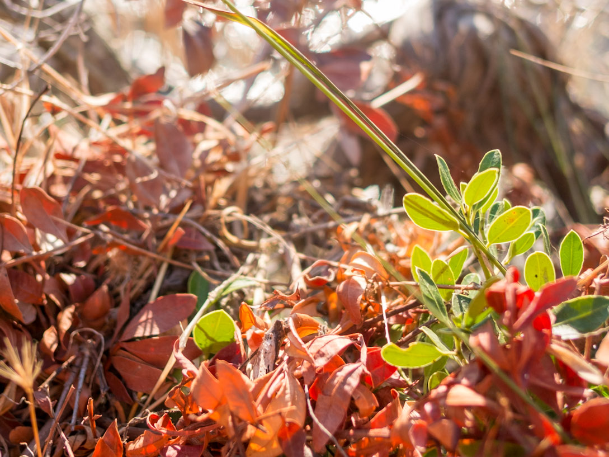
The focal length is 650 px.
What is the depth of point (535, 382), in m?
0.17
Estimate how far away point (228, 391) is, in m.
0.19
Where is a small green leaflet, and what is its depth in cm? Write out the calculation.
Position in the image: (411, 354)
Edge pixels: (381, 355), (447, 354)
Size in the image = sqrt((447 - 381)^2 + (355 - 354)^2) = 66 px
Physical size: about 1.9 cm
Depth = focal length * physical size / size in the image = 650 * 1.9 / 66 = 18.7 cm
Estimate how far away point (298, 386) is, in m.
0.20
